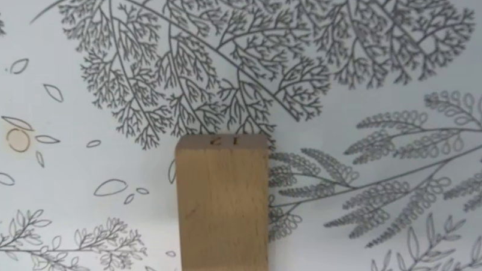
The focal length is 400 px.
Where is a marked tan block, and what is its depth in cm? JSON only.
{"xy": [222, 165], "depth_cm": 10.7}
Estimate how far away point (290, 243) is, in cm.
12.5
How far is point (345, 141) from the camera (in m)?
0.115
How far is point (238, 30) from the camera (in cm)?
11.0
